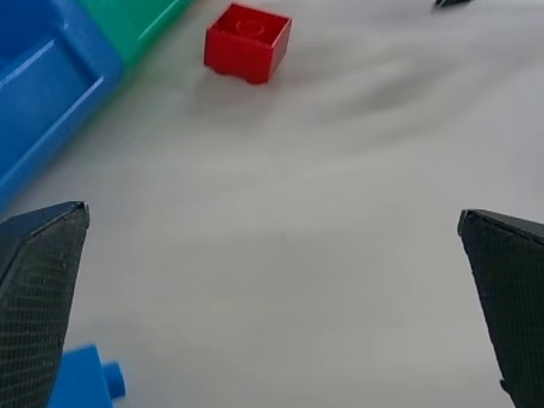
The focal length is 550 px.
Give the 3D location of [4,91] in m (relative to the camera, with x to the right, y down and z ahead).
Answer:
(-0.078, -0.033, 0.156)

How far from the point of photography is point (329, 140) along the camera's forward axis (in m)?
0.234

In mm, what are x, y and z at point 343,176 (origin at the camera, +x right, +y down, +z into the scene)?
(28, -11, 219)

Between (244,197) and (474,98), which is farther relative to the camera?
(474,98)

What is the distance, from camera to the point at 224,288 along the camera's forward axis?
0.569 ft

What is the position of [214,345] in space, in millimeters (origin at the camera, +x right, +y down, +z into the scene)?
(-17, 41, 159)

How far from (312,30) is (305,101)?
0.064 metres

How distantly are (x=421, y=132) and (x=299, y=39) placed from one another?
85mm

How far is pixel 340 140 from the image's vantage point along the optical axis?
23.5 centimetres

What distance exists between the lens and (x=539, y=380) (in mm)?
80

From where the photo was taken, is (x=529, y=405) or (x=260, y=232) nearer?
(x=529, y=405)

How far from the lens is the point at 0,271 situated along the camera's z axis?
0.222ft

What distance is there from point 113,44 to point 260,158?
0.070m

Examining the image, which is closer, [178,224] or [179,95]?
[178,224]

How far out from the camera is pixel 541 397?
0.079 meters

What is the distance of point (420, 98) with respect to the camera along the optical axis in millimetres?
264

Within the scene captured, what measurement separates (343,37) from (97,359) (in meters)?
0.220

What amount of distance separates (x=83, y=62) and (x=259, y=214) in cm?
8.0

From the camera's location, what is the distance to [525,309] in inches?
3.31

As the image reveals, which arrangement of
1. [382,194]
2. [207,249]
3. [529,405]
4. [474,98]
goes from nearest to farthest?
[529,405]
[207,249]
[382,194]
[474,98]

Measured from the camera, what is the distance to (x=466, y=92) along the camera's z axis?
0.891 feet

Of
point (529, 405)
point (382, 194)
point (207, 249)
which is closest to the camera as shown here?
point (529, 405)

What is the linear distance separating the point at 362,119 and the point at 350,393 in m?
0.130
